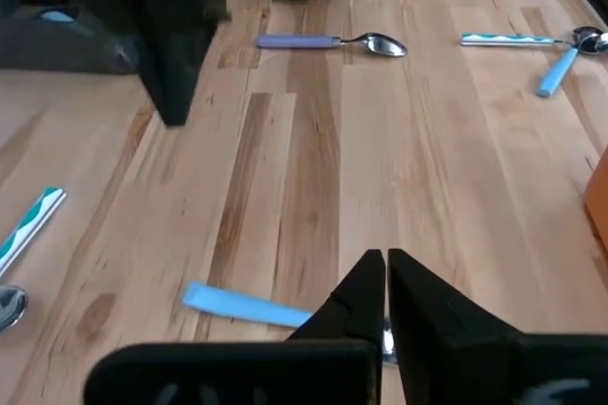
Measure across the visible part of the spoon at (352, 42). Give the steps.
Actual size: about 16.4 cm
Opposite edges: (258, 36), (404, 46)
Size in pixels = sqrt((404 - 258)^2 + (46 - 36)^2) = 146 px
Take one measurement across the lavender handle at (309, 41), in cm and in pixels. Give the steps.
Actual size: about 9.2 cm
Opposite edges: (257, 41), (340, 41)
Size in pixels = 340 - 257 = 83 px
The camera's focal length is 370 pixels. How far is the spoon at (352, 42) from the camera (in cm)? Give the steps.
Distance from the camera = focal length * actual size / size in pixels = 370 * 16.4 / 146 = 41.6 cm
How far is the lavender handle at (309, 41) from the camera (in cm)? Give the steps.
Distance from the camera = focal length * actual size / size in pixels = 370 * 9.2 / 83 = 41.0 cm
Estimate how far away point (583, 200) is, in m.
0.287
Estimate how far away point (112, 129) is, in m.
0.331
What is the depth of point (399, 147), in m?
0.319
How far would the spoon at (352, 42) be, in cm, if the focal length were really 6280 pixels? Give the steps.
Distance from the camera = focal length * actual size / size in pixels = 6280 * 16.4 / 146 = 705.4 cm
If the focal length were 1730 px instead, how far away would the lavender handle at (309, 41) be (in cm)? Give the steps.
Distance from the camera = focal length * actual size / size in pixels = 1730 * 9.2 / 83 = 191.8 cm
